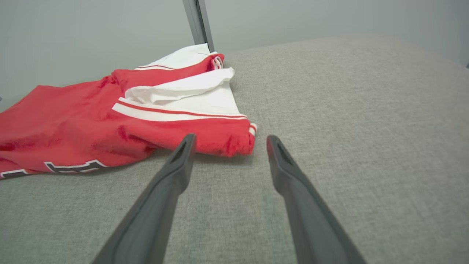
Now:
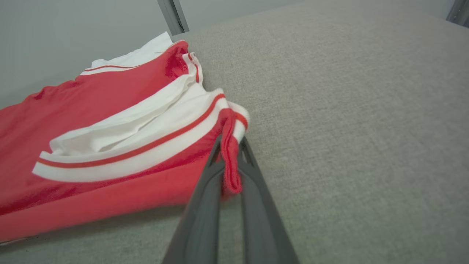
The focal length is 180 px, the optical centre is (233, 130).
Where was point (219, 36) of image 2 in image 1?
[251, 66]
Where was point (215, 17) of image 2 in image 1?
[241, 39]
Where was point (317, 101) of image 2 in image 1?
[357, 153]
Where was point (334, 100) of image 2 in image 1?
[374, 154]
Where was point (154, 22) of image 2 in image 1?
[183, 39]
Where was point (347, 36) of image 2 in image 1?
[383, 83]
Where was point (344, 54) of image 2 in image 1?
[382, 103]
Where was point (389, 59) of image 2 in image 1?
[427, 115]
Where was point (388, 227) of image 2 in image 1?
out of view
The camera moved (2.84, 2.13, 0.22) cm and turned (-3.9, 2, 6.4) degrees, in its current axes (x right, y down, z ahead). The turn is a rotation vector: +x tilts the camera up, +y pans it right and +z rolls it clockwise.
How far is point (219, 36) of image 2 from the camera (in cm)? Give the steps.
In image 1: (251, 66)
Lens distortion: small
With the camera's turn undone = (251, 66) rotated by (3.9, -2, -6.4) degrees = (237, 51)
Shift in x = 237 - 219 = 18 px
Pixels from centre = 237 - 233 = 4 px
Depth = (focal length * move right - pixels from centre * move ahead) / shift = (180 * 2.84 - 4 * 0.22) / 18 = (511.2 - 0.88) / 18 = 510.32 / 18 = 28.4 cm
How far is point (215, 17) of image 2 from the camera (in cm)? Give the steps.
In image 1: (241, 39)
Lens distortion: small
With the camera's turn undone = (241, 39) rotated by (3.9, -2, -6.4) degrees = (224, 23)
Shift in x = 224 - 215 = 9 px, too small to triangulate
Depth by eye ~ 59.7 cm
